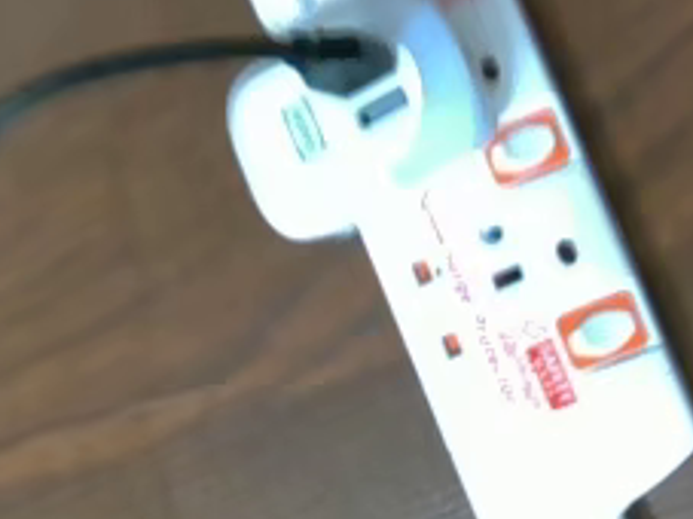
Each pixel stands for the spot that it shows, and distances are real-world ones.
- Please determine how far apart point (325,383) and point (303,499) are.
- 0.041 metres
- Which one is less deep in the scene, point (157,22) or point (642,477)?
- Point (642,477)
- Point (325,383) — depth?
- 0.326 metres
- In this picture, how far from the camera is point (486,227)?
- 0.277 metres
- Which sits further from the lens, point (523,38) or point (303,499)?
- Point (303,499)
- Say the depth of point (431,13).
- 0.256 metres
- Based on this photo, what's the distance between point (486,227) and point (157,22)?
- 0.147 metres
